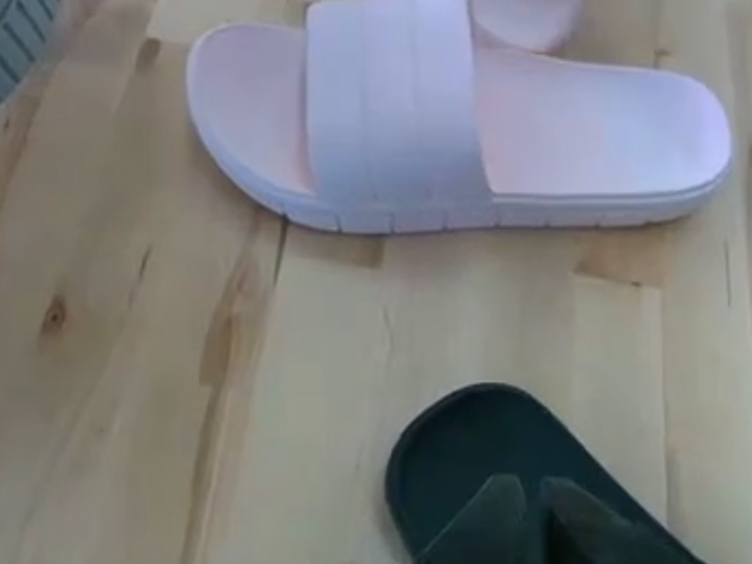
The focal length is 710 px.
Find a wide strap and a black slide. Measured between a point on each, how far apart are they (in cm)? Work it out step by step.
Wide strap: pixel (390, 51), depth ≈ 29.3 cm
Black slide: pixel (488, 433), depth ≈ 27.0 cm
Difference in the image plane ≈ 16.2 cm
Depth difference = 29.3 - 27.0 = 2.3 cm
Straight-line distance = √(difference in the image plane² + depth difference²) = √(16.2² + 2.3²) = 16.4 cm
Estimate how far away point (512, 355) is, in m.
0.312
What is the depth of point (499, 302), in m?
0.321
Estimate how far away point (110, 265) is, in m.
0.298
